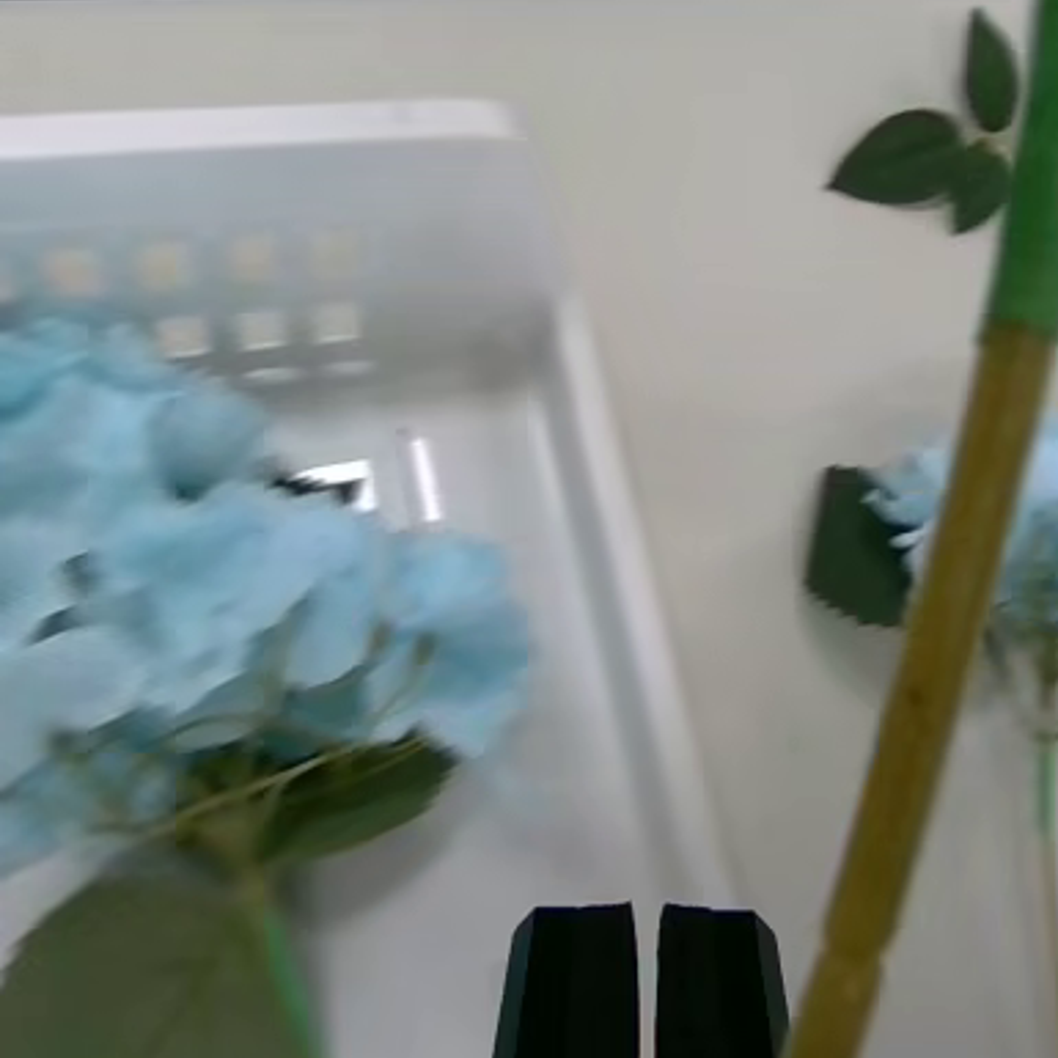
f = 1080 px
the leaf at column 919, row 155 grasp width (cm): 4.8
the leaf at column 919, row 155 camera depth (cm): 51.4
